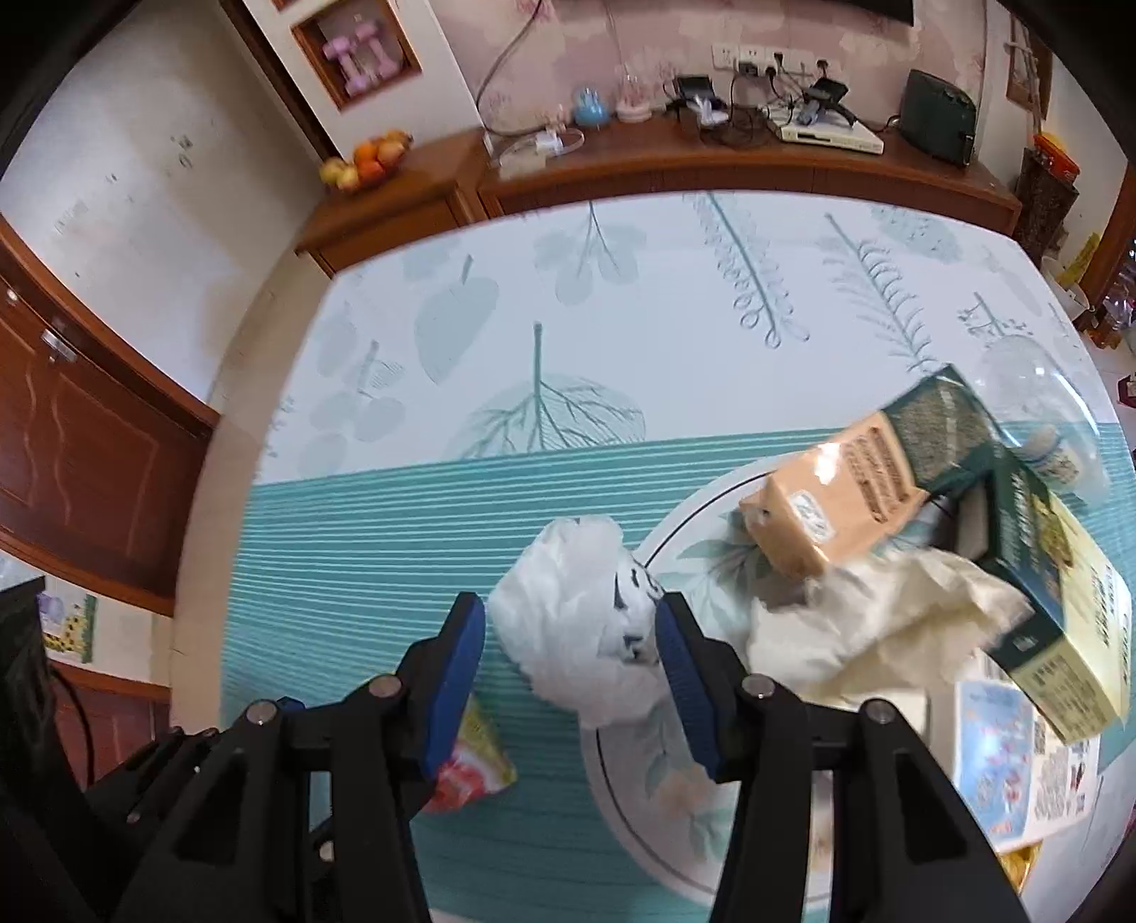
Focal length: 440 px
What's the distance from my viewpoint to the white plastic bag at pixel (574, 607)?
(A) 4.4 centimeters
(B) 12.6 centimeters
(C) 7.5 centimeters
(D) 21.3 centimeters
B
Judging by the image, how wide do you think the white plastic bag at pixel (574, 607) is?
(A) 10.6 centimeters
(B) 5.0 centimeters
B
